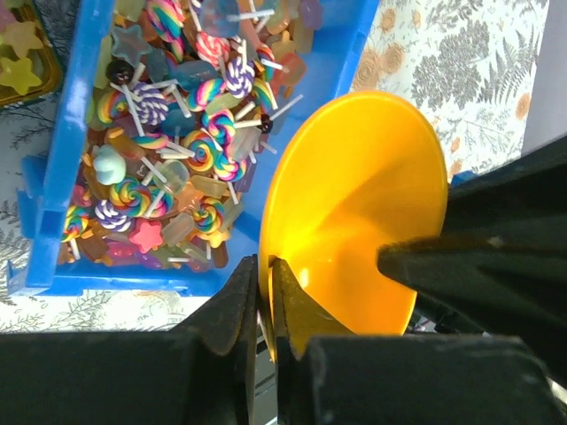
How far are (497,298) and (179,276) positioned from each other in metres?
0.220

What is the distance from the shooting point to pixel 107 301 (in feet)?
1.015

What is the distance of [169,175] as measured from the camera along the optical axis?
249 mm

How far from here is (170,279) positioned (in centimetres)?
27.6

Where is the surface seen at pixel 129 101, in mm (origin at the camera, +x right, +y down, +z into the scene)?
(-85, -62, 208)

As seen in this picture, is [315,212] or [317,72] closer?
[315,212]

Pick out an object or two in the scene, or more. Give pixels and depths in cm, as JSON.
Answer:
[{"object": "single yellow funnel", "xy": [355, 195], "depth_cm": 14.5}, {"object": "candies", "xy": [169, 150], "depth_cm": 23.6}]

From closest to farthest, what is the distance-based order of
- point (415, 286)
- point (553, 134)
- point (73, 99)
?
point (415, 286), point (73, 99), point (553, 134)

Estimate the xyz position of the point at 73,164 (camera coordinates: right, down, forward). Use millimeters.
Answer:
(-91, -21, 161)

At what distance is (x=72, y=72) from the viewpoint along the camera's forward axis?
0.151 metres

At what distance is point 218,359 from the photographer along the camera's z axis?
0.144ft

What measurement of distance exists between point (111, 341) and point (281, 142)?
24.2 cm

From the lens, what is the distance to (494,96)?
55.4 cm

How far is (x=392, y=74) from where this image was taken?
41.9cm

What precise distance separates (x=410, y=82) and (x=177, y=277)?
1.108ft

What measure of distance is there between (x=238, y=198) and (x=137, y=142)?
0.084 meters

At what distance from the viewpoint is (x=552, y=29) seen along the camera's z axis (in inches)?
22.97

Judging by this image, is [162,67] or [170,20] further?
[162,67]
